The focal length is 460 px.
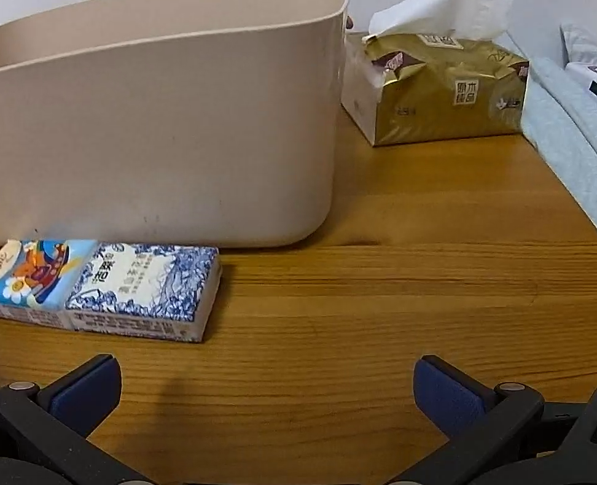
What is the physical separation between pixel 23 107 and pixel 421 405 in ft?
0.63

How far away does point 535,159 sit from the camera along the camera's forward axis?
1.046 ft

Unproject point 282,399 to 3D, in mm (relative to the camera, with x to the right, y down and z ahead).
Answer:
(-6, 62, 174)

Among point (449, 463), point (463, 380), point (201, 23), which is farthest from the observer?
point (201, 23)

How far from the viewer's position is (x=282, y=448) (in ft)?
0.52

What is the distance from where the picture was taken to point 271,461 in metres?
0.15

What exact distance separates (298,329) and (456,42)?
26.7 cm

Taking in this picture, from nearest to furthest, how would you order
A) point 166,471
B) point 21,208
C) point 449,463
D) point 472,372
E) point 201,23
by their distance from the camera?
1. point 449,463
2. point 166,471
3. point 472,372
4. point 21,208
5. point 201,23

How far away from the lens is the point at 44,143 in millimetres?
181

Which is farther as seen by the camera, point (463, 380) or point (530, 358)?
point (530, 358)

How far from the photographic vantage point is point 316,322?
205 millimetres

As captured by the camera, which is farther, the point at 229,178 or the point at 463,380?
the point at 229,178

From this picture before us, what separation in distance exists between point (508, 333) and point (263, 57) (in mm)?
159

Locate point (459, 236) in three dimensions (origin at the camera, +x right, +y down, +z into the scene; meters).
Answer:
(0.091, -0.004, 0.249)

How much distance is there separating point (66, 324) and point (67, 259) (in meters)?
0.03

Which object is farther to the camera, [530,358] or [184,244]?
[184,244]

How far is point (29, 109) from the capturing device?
0.549 ft

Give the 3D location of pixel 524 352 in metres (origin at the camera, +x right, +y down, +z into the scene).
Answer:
(0.102, 0.049, 0.185)

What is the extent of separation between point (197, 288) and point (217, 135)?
6.5 centimetres

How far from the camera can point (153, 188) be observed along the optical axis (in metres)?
0.20

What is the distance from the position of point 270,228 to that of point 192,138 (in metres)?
0.06

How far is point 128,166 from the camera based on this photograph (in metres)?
0.19

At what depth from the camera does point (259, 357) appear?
19.0cm
